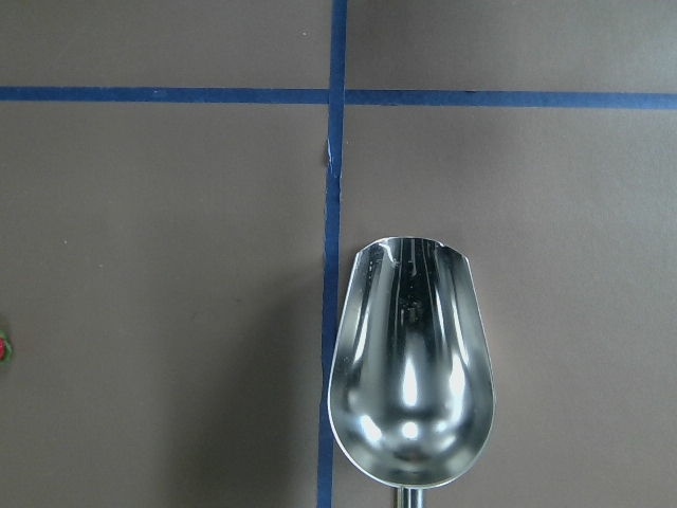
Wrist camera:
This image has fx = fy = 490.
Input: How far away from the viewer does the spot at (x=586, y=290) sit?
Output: It's 0.326 metres away.
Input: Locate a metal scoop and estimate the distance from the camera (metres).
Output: (x=412, y=365), 0.302 metres
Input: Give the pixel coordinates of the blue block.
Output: The camera can't see the blue block from here.
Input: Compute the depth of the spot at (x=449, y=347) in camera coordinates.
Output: 0.304 metres from the camera.
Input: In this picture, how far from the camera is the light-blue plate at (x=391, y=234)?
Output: I can't tell, because I don't see any light-blue plate.
